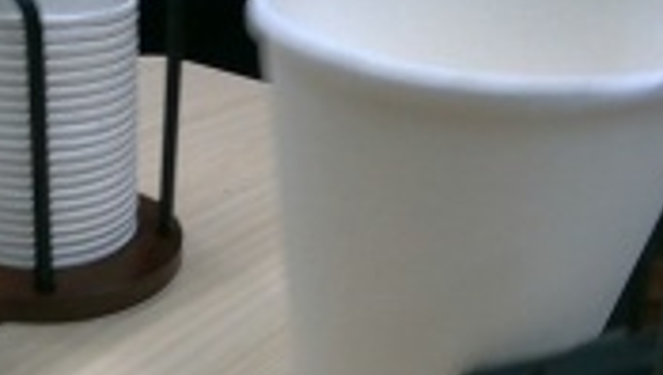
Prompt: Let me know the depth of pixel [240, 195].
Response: Estimated at 410 mm.

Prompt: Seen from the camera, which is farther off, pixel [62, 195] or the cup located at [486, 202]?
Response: It's pixel [62, 195].

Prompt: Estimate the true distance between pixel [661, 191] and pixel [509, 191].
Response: Estimated: 29 mm.

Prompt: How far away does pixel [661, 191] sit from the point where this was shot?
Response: It's roughly 139 mm from the lens.

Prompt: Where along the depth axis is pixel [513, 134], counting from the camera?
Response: It's roughly 121 mm from the lens.

